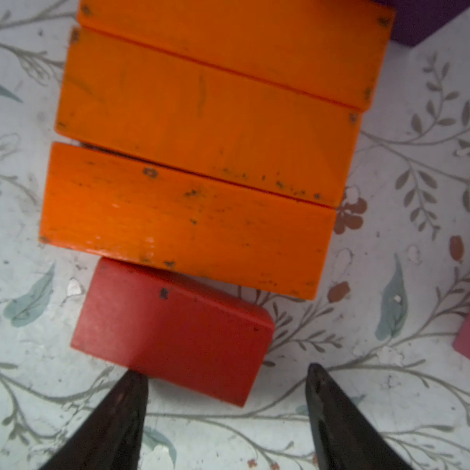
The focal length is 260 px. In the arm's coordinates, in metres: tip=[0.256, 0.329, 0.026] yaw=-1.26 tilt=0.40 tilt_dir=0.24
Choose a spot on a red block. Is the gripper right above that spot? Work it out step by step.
Red block: at (173, 329)
Going straight down, the gripper lands at: (228, 380)
Offset right in the picture ≈ -0.019 m
Offset up in the picture ≈ 0.021 m
Picture right, in the arm's axes = (cos(yaw), sin(yaw)) = (cos(-1.26), sin(-1.26)) = (0.306, -0.952)
Picture up, in the arm's axes = (-sin(yaw), cos(yaw)) = (0.952, 0.306)
Move = offset right × picture right + offset up × picture up = -0.019 × (0.306, -0.952) + 0.021 × (0.952, 0.306) = (0.014, 0.025) m
Target = tip + move = (0.256, 0.329) + (0.014, 0.025) = (0.270, 0.354) m
Length of the move = √(0.014² + 0.025²) = 0.029 m
Lined up (within 0.02 m)? 0.029 ≥ 0.02, so no
